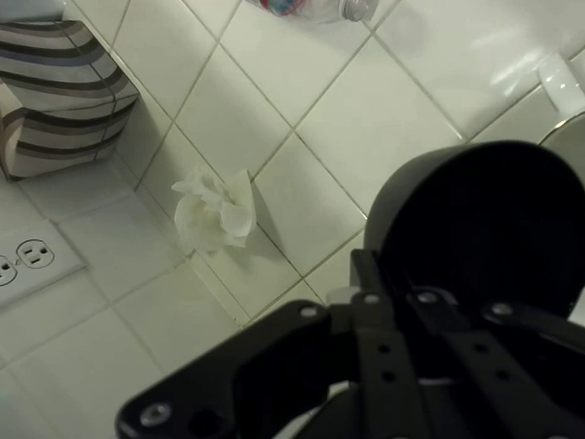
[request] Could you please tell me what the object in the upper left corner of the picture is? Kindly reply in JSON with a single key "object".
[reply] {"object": "striped tissue box"}
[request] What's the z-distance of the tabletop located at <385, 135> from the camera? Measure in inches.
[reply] about 14.8 inches
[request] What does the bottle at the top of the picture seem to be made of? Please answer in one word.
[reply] Plastic
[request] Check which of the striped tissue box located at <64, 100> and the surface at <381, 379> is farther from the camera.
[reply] the striped tissue box located at <64, 100>
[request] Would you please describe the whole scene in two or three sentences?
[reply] The photo looks at a white tiled surface that meets a wall with an electrical outlet on it. A striped box, a crumpled white tissue and part of a clear bottle are on the surface. A black gripper reaches in from the bottom, beside a dark, cup-like object on the right.
